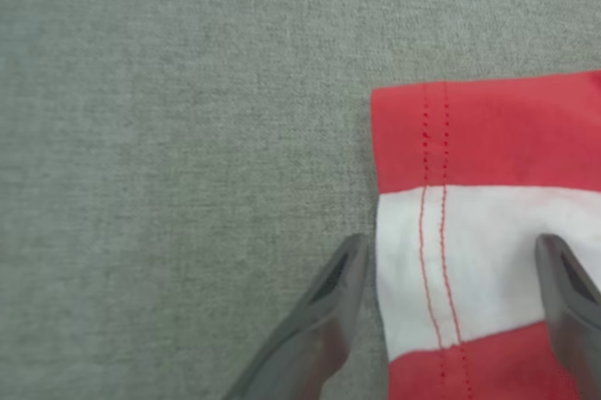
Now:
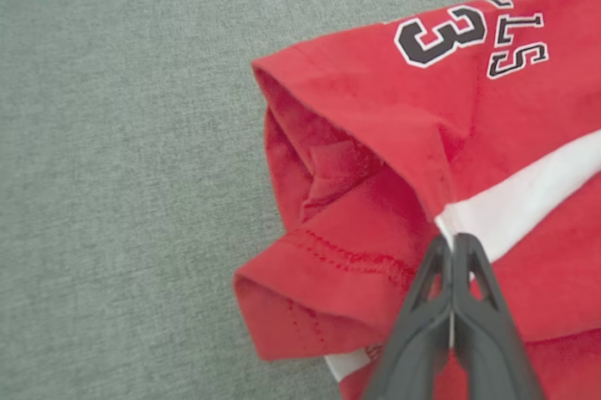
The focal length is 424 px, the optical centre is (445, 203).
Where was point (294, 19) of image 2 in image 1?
[478, 57]
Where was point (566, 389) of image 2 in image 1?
out of view
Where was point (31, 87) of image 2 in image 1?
[119, 95]
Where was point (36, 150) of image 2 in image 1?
[125, 211]
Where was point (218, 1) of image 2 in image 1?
[382, 3]
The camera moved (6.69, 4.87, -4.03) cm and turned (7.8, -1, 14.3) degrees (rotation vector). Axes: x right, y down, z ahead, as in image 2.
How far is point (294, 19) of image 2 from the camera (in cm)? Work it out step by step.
In image 1: (478, 57)
Lens distortion: small
With the camera's turn undone = (478, 57) rotated by (-7.8, 1, -14.3) degrees = (455, 114)
Shift in x = 455 − 294 = 161 px
Pixels from centre = 455 − 445 = 10 px
Depth = (focal length × move right − pixels from centre × move ahead) / shift = (424 × 6.69 − 10 × (-4.03)) / 161 = (2836.56 − (-40.3)) / 161 = 2876.86 / 161 = 17.9 cm
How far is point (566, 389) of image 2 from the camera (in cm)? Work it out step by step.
In image 1: out of view, so can't triangulate
Estimated depth ≈ 12.7 cm
